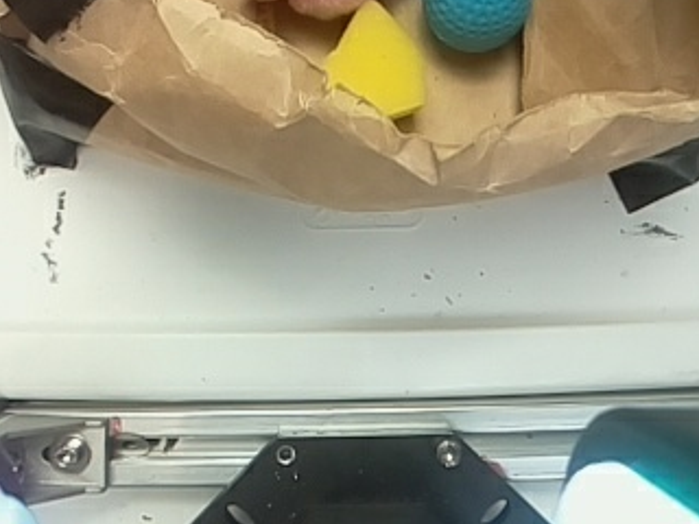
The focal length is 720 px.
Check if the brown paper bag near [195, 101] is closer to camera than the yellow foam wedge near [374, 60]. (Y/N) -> Y
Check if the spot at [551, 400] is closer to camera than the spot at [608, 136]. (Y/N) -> N
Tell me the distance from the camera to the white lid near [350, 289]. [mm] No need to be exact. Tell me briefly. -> That's 286 mm.
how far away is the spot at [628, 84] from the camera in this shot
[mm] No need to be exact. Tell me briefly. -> That's 292 mm.
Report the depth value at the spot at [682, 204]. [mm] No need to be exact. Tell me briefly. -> 293 mm or so.
